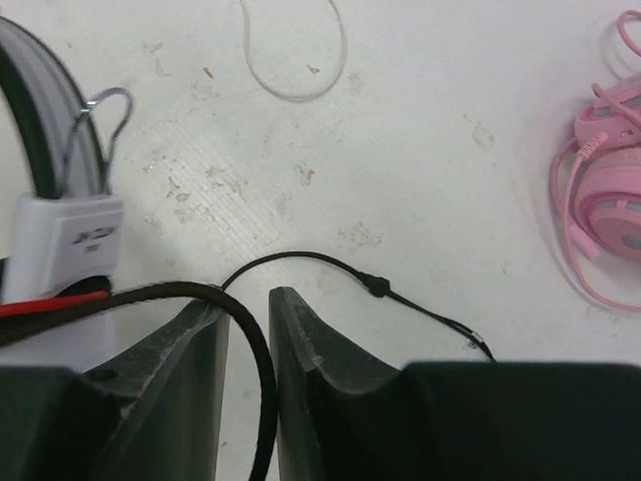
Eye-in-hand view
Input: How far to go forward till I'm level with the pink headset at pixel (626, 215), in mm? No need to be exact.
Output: Approximately 129 millimeters.
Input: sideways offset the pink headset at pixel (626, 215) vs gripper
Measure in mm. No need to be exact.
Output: 269 millimeters right.
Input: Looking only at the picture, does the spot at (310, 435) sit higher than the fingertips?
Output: No.
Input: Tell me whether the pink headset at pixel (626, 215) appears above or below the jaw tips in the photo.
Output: Above.
